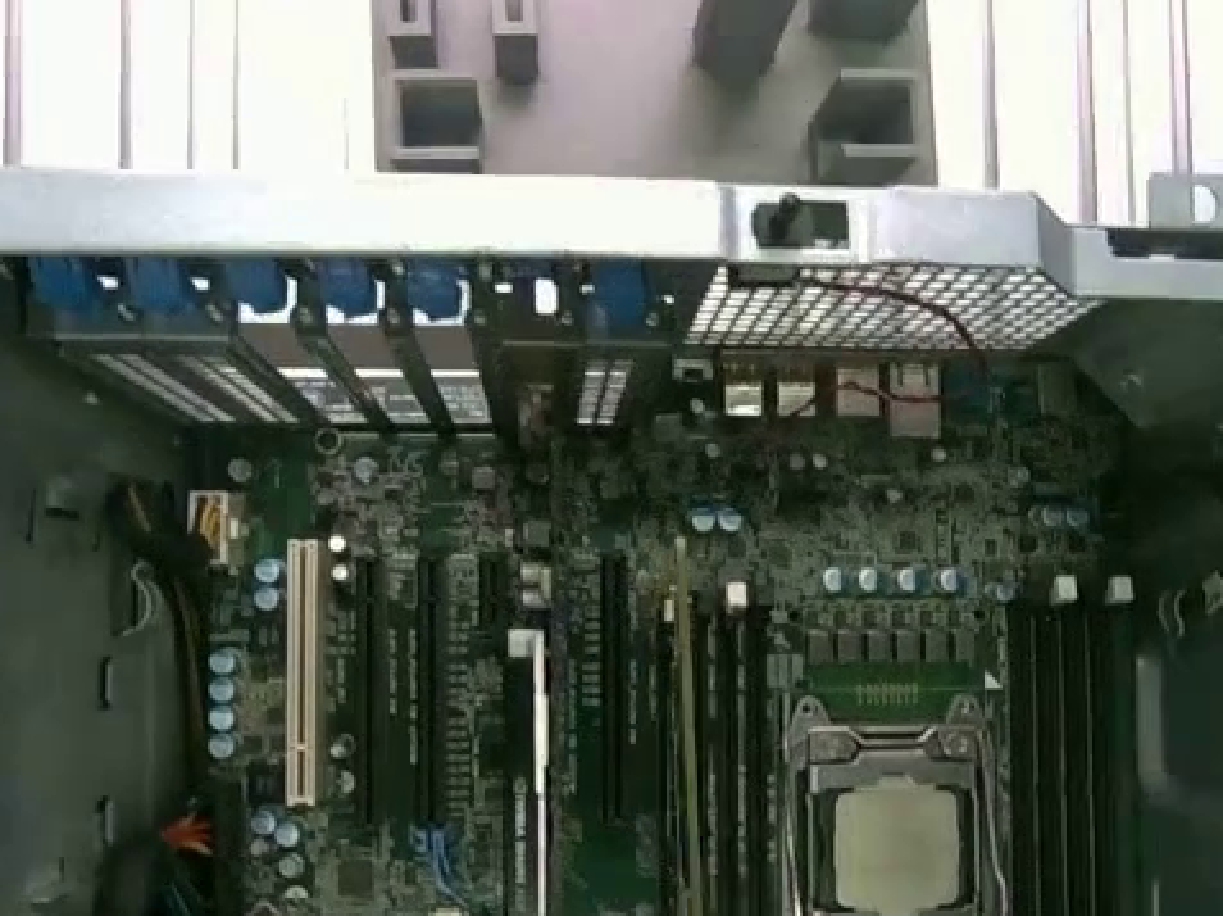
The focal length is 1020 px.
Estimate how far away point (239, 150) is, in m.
0.364
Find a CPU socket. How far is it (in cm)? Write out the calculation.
Position in the image: (896, 889)
Endpoints: (784, 848), (996, 843)
Apparent size = √((996 - 784)² + (848 - 843)²) = 212 px
True size ≈ 7.5 cm
Depth = focal length × true size / apparent size = 1020 × 7.5 / 212 = 36.1 cm
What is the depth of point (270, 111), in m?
0.366
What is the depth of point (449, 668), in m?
0.344
